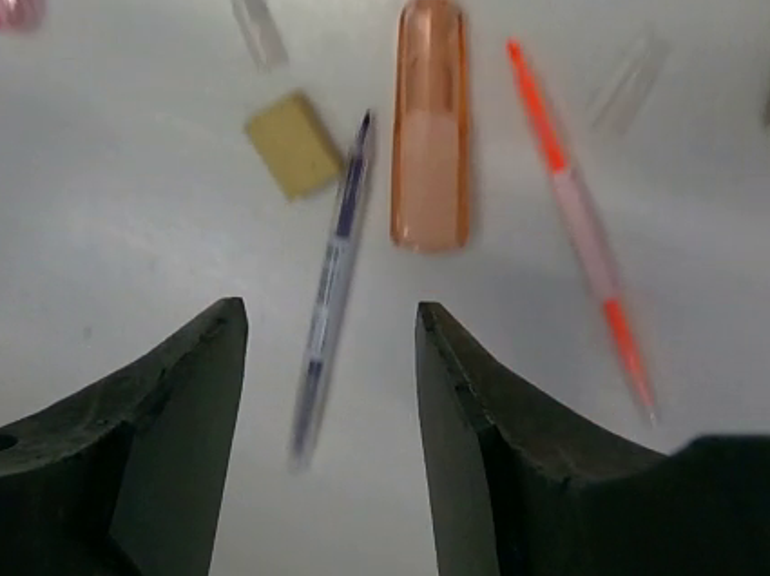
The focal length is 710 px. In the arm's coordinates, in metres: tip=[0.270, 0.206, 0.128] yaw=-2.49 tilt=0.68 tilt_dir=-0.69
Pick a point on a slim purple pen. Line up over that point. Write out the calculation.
Slim purple pen: pixel (334, 272)
Where the gripper would land: (394, 222)
Offset right in the picture ≈ -0.024 m
Offset up in the picture ≈ -0.022 m
Picture right, in the arm's axes = (cos(yaw), sin(yaw)) = (cos(-2.49), sin(-2.49)) = (-0.795, -0.606)
Picture up, in the arm's axes = (-sin(yaw), cos(yaw)) = (0.606, -0.795)
Move = offset right * picture right + offset up * picture up = -0.024 * (-0.795, -0.606) + (-0.022) * (0.606, -0.795) = (0.006, 0.032) m
New position = tip + move = (0.270, 0.206) + (0.006, 0.032) = (0.276, 0.238) m
Length of the move = sqrt(0.006^2 + 0.032^2) = 0.033 m
Lined up before moving (within 0.02 m)? 0.033 >= 0.02, so no
